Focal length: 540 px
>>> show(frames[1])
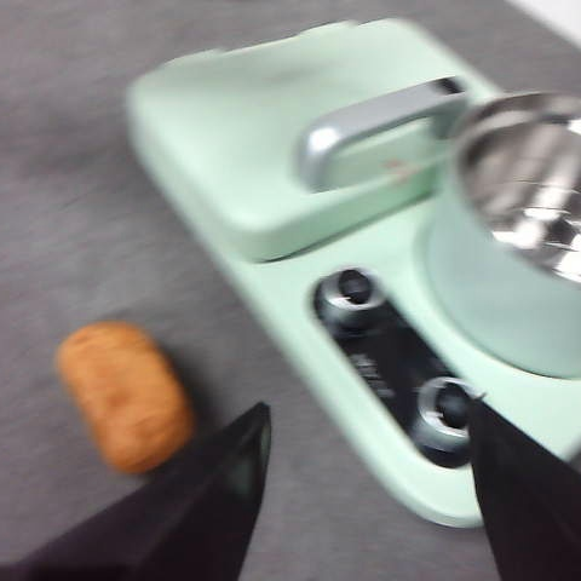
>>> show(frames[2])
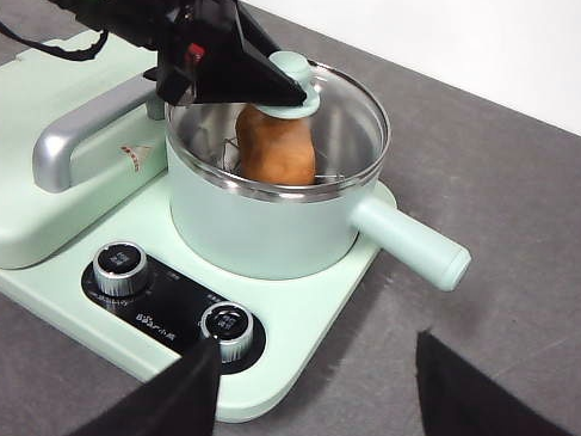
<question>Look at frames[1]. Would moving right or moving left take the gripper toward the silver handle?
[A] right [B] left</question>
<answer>A</answer>
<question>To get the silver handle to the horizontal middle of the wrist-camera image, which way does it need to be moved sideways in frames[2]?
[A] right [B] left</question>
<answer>A</answer>
